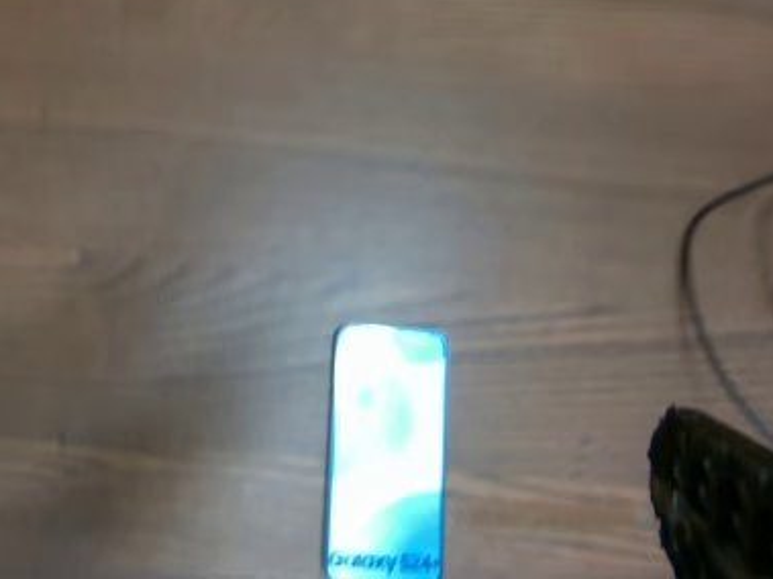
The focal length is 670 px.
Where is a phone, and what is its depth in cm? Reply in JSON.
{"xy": [384, 500], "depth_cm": 42.1}
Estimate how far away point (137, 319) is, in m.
0.432
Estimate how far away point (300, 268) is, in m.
0.453
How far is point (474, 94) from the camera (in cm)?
49.7
